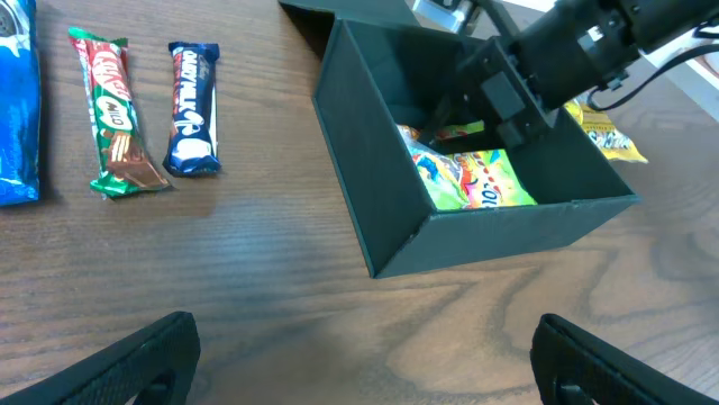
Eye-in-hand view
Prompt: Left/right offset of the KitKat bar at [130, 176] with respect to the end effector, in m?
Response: 0.131 m to the left

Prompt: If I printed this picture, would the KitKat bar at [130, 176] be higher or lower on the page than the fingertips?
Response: higher

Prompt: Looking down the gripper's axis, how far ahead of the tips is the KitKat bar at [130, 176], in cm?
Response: 12.1 cm

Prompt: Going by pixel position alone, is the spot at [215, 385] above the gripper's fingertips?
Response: no

